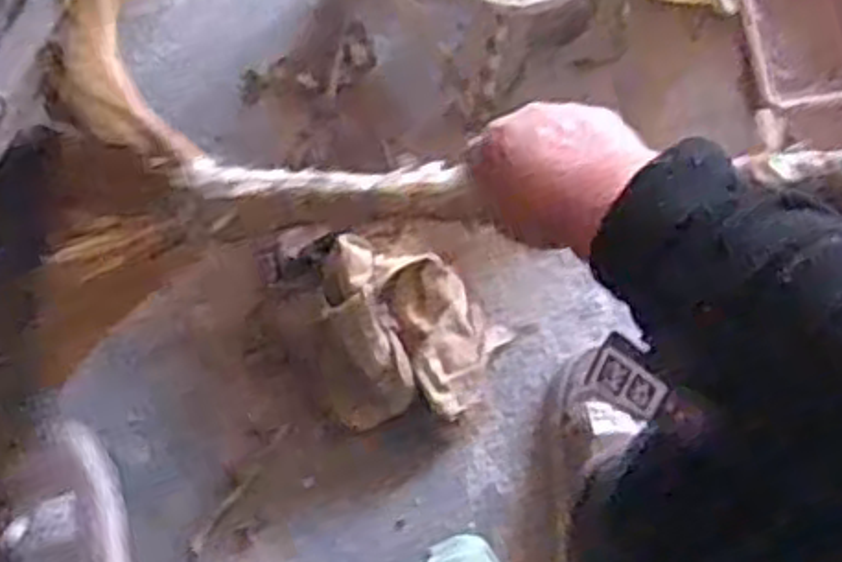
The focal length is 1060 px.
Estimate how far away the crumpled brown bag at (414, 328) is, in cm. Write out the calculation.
Edges: (331, 236), (477, 409)
Real size: about 19.8 cm
Size in pixels = sqrt((477 - 331)^2 + (409 - 236)^2) = 226 px
Distance from the camera = focal length * real size / size in pixels = 1060 * 19.8 / 226 = 92.9 cm
